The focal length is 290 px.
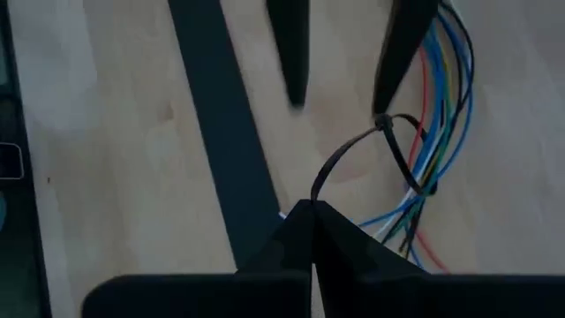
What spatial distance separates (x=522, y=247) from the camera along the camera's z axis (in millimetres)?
203

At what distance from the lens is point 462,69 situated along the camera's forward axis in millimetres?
220

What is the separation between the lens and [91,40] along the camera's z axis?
0.329 meters

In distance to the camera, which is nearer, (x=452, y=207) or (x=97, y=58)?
(x=452, y=207)

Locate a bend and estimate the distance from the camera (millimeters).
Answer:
(381, 121), 230 millimeters

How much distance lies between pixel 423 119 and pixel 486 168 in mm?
58

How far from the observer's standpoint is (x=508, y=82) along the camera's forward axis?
211mm

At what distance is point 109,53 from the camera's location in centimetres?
32.1

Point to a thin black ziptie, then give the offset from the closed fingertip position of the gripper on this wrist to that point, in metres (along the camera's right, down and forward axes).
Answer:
[334, 158], offset (0.032, -0.019, 0.132)

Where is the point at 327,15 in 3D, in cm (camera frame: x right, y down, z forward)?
(3.8, -12.8, 25.3)

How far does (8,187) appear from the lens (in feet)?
1.073

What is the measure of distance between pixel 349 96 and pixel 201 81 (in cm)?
14.5

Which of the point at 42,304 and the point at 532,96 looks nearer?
the point at 532,96

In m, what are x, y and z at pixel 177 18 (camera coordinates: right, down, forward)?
(-0.111, -0.148, 0.297)

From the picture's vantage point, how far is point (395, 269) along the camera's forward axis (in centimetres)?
5.7

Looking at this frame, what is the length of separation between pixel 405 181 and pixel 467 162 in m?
0.047

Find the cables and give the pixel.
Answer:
(439, 132)

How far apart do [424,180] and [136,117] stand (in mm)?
286

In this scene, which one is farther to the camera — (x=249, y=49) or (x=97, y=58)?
(x=97, y=58)

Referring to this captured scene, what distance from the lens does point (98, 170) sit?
1.033ft
